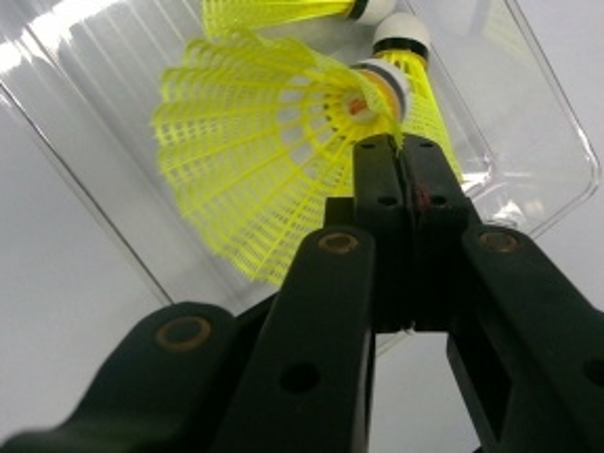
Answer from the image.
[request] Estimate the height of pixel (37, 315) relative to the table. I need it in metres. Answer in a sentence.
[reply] Measured up from the table, pixel (37, 315) is at 0.000 metres.
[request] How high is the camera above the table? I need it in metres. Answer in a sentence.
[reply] The lens's height over the table is 0.220 metres.
